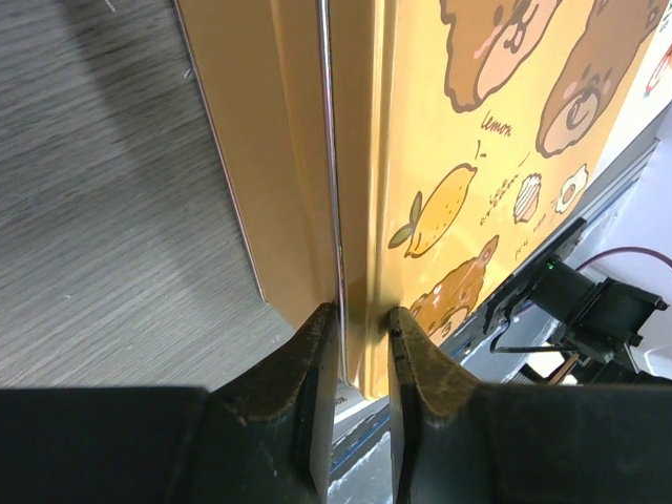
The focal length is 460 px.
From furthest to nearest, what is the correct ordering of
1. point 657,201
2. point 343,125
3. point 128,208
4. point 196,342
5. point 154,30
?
point 657,201 > point 196,342 > point 128,208 > point 154,30 > point 343,125

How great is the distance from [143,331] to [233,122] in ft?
0.30

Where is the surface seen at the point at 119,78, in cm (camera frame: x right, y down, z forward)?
(-5.5, -4.4, 11.8)

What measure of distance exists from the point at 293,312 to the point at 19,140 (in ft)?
0.33

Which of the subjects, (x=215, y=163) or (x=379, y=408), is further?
(x=379, y=408)

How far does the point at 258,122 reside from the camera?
0.12 m

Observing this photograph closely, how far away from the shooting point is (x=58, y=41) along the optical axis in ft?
0.34

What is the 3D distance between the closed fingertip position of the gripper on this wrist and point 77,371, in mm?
102

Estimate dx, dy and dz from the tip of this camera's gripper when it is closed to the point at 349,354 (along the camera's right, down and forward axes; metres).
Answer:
(-0.003, 0.015, 0.002)

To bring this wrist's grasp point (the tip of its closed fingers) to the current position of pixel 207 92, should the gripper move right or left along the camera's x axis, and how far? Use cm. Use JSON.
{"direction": "left", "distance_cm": 4.4}

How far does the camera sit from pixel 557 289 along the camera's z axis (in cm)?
52.2

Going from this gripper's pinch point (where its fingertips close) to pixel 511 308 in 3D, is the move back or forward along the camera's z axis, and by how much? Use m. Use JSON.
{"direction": "forward", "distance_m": 0.380}

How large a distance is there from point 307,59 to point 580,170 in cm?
18.0

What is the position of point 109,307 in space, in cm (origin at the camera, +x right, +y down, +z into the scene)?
(-7.6, 1.9, 15.8)

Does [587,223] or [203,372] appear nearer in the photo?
[203,372]

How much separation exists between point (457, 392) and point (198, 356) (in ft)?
0.51

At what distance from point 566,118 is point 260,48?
0.12 metres

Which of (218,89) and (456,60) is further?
(218,89)

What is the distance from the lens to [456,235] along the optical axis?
0.15 m

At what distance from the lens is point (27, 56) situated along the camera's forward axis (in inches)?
4.07

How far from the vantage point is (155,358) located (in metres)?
0.19

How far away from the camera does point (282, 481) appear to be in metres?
0.06

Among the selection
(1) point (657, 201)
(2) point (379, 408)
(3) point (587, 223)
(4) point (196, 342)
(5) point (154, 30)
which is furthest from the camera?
(1) point (657, 201)

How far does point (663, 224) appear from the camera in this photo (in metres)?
0.71

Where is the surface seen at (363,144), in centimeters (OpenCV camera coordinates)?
(0.6, -2.3, 9.6)

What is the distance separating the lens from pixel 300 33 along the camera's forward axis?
0.293 feet

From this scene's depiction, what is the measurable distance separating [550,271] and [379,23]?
0.52 m
